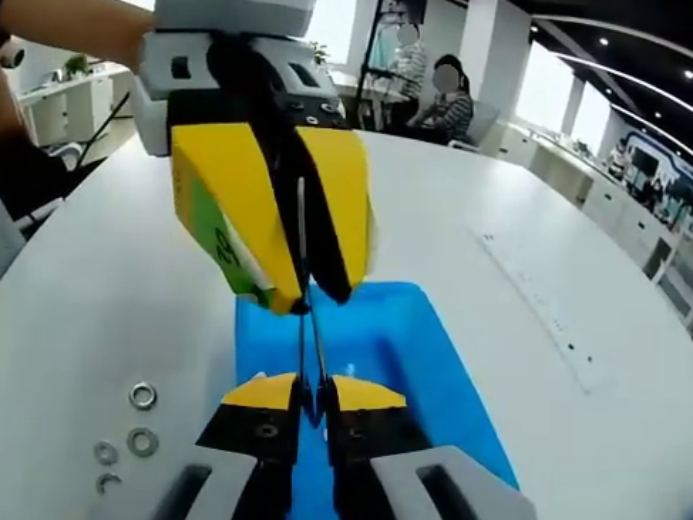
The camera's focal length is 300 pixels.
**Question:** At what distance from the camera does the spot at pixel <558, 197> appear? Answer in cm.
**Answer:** 74.8

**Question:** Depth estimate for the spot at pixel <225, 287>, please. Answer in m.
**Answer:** 0.232

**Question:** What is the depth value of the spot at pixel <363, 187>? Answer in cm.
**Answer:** 7.6

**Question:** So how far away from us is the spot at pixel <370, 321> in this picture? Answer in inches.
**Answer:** 8.3

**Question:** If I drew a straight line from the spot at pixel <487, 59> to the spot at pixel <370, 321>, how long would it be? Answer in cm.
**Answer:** 423.2

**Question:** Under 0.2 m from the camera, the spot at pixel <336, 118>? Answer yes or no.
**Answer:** yes

